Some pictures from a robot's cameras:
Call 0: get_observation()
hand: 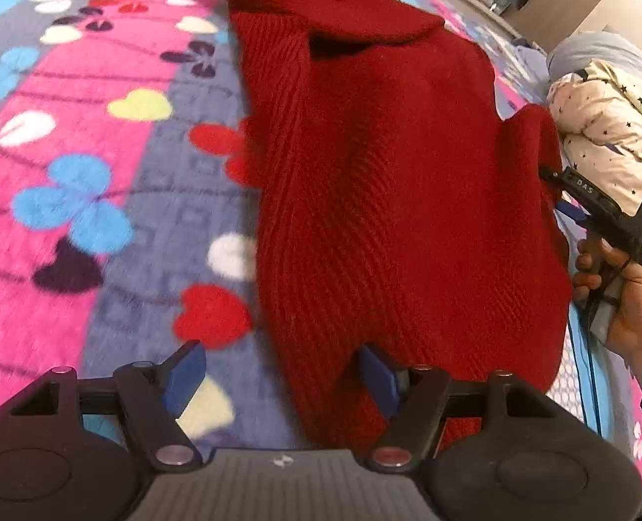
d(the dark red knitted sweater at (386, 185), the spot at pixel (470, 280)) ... 9 cm
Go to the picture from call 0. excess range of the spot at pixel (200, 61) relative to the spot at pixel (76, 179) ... 10 cm
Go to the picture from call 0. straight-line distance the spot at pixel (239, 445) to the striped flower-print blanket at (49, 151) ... 19 cm
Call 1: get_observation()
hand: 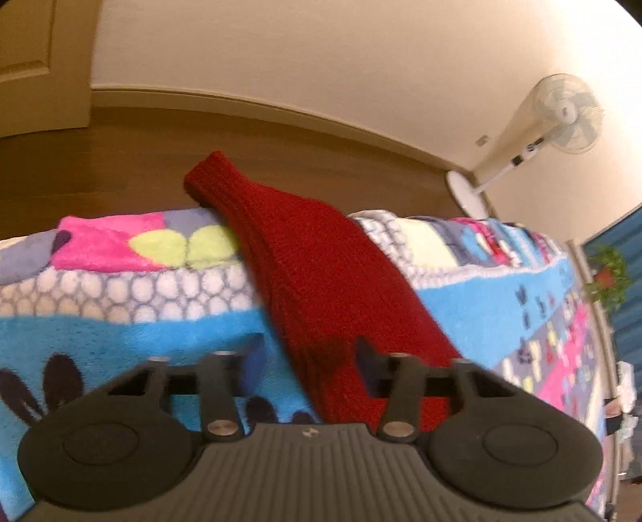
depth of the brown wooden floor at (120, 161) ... 72 cm
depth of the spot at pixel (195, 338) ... 15 cm
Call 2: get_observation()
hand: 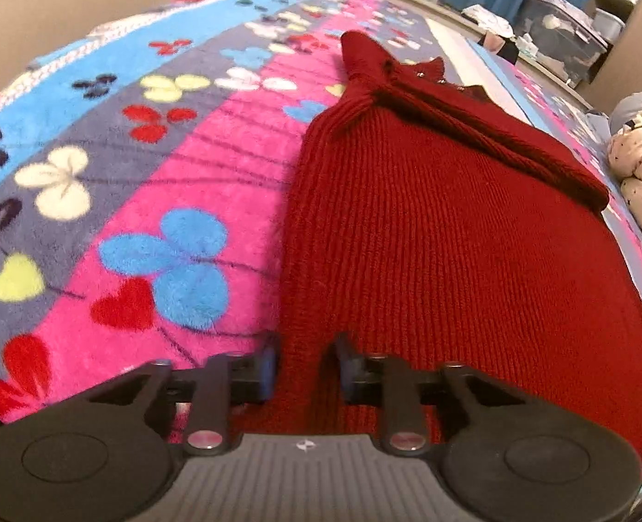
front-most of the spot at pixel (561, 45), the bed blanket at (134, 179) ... The bed blanket at (134, 179)
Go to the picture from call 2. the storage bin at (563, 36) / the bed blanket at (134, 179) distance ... 247 cm
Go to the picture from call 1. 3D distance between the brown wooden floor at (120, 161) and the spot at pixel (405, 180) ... 127 cm
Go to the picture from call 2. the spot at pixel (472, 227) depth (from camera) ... 26 cm
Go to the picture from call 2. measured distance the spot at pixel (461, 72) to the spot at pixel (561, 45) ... 172 cm
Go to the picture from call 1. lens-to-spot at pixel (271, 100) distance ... 102 cm
